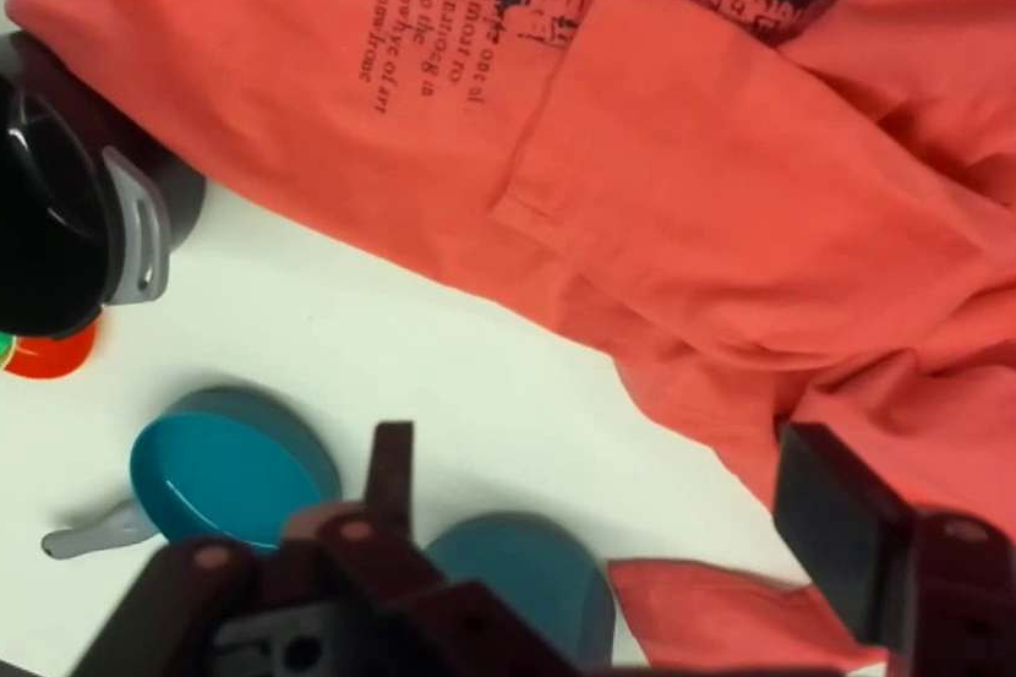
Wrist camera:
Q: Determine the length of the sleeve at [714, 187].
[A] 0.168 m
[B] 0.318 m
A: A
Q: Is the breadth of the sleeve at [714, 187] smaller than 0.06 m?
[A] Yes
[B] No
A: B
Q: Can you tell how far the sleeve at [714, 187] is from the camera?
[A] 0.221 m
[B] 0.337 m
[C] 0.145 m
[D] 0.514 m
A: B
